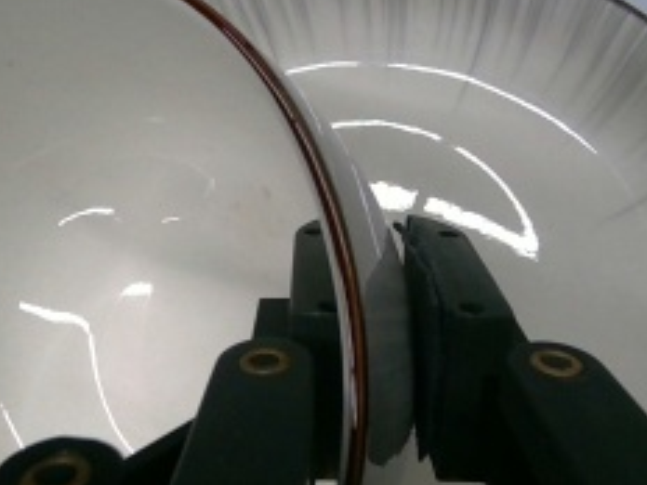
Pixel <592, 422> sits 61 mm from the camera.
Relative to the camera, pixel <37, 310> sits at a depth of 174 mm.
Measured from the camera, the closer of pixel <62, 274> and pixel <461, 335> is pixel <461, 335>.
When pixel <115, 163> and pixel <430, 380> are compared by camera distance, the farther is pixel <115, 163>.
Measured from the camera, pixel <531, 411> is 64 mm away.
